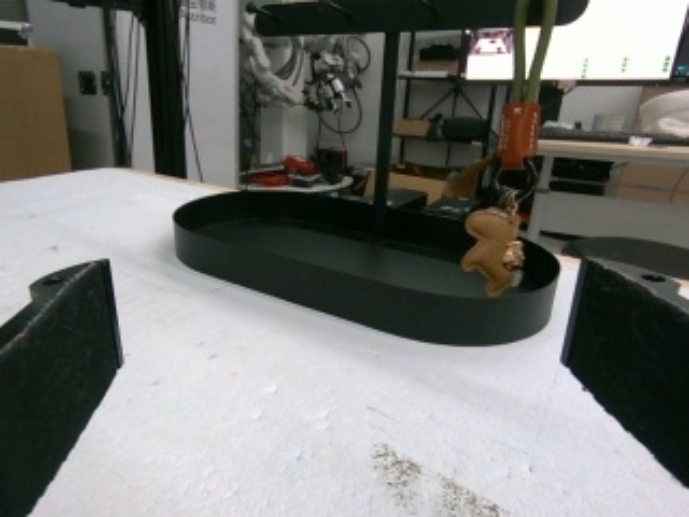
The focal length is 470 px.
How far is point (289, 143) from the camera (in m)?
3.364
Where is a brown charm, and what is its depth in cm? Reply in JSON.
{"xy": [494, 250], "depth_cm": 27.0}
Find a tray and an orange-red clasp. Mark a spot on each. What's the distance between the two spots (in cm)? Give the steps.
Tray: pixel (319, 291), depth ≈ 28.6 cm
Orange-red clasp: pixel (519, 134), depth ≈ 25.6 cm
Gap in the image plane ≈ 14.0 cm
Depth gap = 28.6 - 25.6 = 3.0 cm
Straight-line distance = √(gap in the image plane² + depth gap²) = √(14.0² + 3.0²) = 14.3 cm
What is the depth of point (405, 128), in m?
3.079
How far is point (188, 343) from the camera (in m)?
0.252
